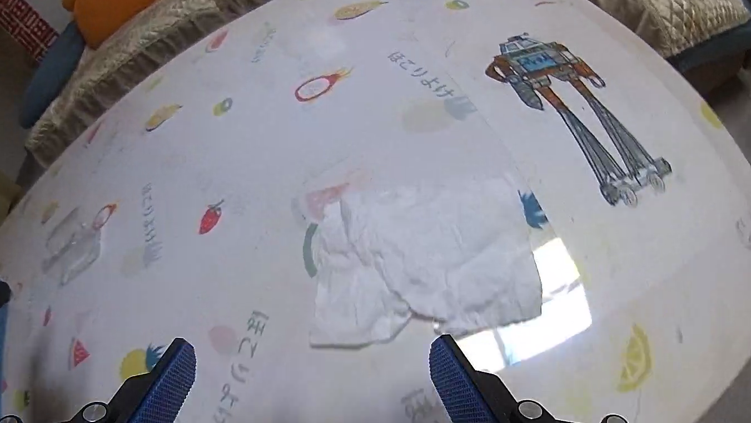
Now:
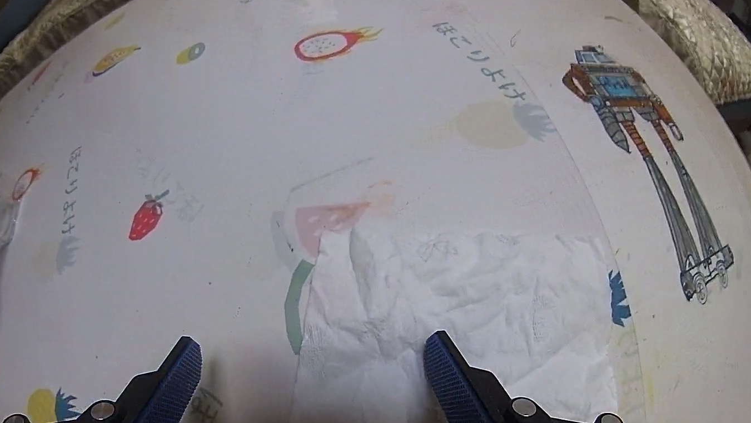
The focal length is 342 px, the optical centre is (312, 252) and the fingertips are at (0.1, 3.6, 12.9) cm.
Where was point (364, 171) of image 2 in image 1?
[346, 164]
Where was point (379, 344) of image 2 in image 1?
[358, 256]
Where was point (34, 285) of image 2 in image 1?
[123, 281]
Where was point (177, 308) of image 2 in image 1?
[235, 269]
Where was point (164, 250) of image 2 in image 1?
[224, 235]
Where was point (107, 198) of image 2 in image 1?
[178, 212]
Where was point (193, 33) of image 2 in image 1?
[221, 90]
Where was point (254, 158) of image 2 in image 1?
[277, 170]
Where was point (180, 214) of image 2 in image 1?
[233, 211]
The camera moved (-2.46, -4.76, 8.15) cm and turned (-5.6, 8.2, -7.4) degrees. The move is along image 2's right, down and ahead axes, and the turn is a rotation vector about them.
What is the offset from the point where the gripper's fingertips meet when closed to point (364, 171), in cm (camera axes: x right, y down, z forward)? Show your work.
In image 1: (346, 164)
Lens distortion: small
Without the rotation = (346, 164) rotated by (5.6, -8.2, 7.4) degrees = (311, 130)
Disparity in x = 311 - 364 = -53 px
Pixels from centre = 311 - 312 = -1 px
Depth = (focal length × move right - pixels from centre × move ahead) / disparity = (342 × (-2.46) - (-1) × 8.15) / (-53) = (-841.32 - (-8.15)) / (-53) = -833.17 / (-53) = 15.7 cm
Right of the camera = (x - centre x) × depth / focal length = (364 - 312) × 15.7 / 342 = 2.4 cm
Down from the camera = (y - centre y) × depth / focal length = (171 - 252) × 15.7 / 342 = -3.7 cm
Offset = (right, down, depth) - fingertips = (2.4, -3.7, 15.7) - (0.1, 3.6, 12.9) = (2.3, -7.3, 2.8) cm
If I closed now, would that point be between the fingertips? no
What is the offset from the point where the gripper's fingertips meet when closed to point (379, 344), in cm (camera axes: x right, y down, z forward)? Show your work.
In image 1: (358, 256)
Lens distortion: small
Without the rotation = (358, 256) rotated by (5.6, -8.2, 7.4) degrees = (310, 225)
Disparity in y = 225 - 344 = -119 px
Pixels from centre = 225 - 252 = -27 px
Depth = (focal length × move down - pixels from centre × move ahead) / disparity = (342 × (-4.76) - (-27) × 8.15) / (-119) = (-1627.92 - (-220.05)) / (-119) = -1407.87 / (-119) = 11.8 cm
Right of the camera ≈ 2.4 cm
Down from the camera ≈ 3.3 cm
Offset = (right, down, depth) - fingertips = (2.4, 3.3, 11.8) - (0.1, 3.6, 12.9) = (2.3, -0.3, -1.1) cm
If I closed now, would that point be between the fingertips? maybe
